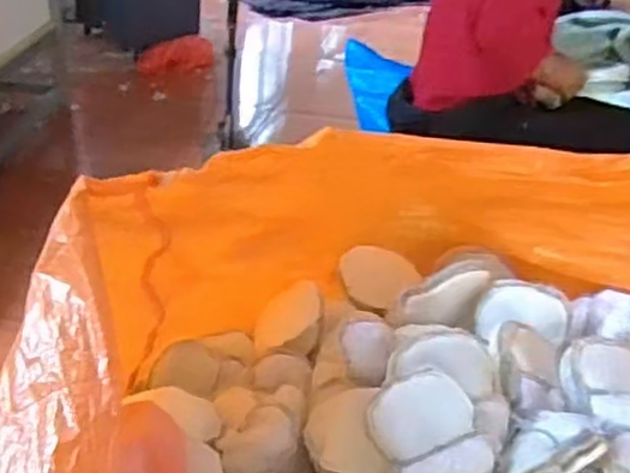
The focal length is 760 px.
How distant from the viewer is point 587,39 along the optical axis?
2.32 meters

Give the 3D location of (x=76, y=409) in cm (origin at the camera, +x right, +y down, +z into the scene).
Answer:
(-21.8, 15.9, 66.3)

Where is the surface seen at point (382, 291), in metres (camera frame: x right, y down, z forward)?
(0.112, 0.100, 1.386)

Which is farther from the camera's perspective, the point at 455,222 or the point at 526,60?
the point at 526,60

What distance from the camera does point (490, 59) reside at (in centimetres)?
158.1

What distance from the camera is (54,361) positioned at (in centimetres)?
69.9

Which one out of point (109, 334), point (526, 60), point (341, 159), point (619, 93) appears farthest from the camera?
point (619, 93)

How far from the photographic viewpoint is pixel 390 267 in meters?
1.40

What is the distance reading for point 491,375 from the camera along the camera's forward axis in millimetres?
1080

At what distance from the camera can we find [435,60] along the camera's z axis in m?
1.66

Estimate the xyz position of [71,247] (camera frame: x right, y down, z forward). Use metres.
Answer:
(-0.248, 0.011, 0.751)

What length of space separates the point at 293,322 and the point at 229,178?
0.27 metres

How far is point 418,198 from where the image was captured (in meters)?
1.39

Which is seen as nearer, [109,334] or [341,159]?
[109,334]

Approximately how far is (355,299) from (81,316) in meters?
0.71

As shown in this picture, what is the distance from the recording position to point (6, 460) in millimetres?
645

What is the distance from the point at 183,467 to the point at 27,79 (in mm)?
2153

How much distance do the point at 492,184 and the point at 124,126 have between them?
1.40 meters

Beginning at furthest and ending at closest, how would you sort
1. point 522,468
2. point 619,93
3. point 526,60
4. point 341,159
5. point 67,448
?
point 619,93 → point 526,60 → point 341,159 → point 522,468 → point 67,448

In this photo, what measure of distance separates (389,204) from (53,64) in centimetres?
173.2

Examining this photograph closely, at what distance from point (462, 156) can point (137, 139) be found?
125.4cm

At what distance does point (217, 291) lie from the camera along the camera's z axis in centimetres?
123.8

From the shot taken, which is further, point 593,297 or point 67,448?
point 593,297
